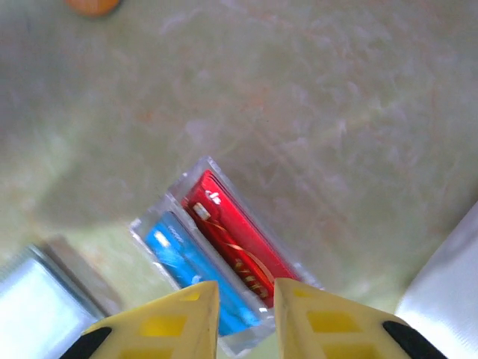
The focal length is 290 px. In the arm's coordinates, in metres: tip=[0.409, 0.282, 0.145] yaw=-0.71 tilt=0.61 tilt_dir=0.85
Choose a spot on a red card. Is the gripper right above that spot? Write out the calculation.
Red card: at (235, 243)
Going straight down, the gripper lands at: (244, 265)
Error right in the picture ≈ -0.005 m
Error up in the picture ≈ 0.013 m
Picture right, in the arm's axes = (cos(yaw), sin(yaw)) = (cos(-0.71), sin(-0.71)) = (0.758, -0.652)
Picture up, in the arm's axes = (-sin(yaw), cos(yaw)) = (0.652, 0.758)
Move = error right × picture right + error up × picture up = -0.005 × (0.758, -0.652) + 0.013 × (0.652, 0.758) = (0.005, 0.013) m
New position = tip + move = (0.409, 0.282) + (0.005, 0.013) = (0.414, 0.295) m
Distance to move = √(0.005² + 0.013²) = 0.014 m
Lined up (within 0.02 m)? 0.014 < 0.02, so yes
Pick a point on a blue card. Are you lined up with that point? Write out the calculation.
Blue card: at (187, 262)
Going straight down, the gripper lands at: (244, 265)
Error right in the picture ≈ -0.037 m
Error up in the picture ≈ 0.001 m
Picture right, in the arm's axes = (cos(yaw), sin(yaw)) = (cos(-0.71), sin(-0.71)) = (0.758, -0.652)
Picture up, in the arm's axes = (-sin(yaw), cos(yaw)) = (0.652, 0.758)
Move = error right × picture right + error up × picture up = -0.037 × (0.758, -0.652) + 0.001 × (0.652, 0.758) = (-0.027, 0.025) m
New position = tip + move = (0.409, 0.282) + (-0.027, 0.025) = (0.382, 0.307) m
Distance to move = √((-0.027)² + 0.025²) = 0.037 m
Lined up (within 0.02 m)? 0.037 ≥ 0.02, so no
